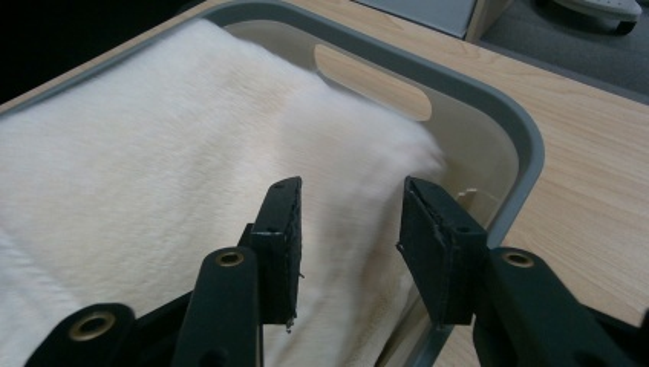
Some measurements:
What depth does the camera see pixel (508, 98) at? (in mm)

144

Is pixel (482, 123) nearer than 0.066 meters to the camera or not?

No.

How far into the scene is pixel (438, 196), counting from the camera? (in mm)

91

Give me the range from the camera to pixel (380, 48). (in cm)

17

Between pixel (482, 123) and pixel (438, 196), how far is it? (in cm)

8

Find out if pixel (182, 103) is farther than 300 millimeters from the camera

No.

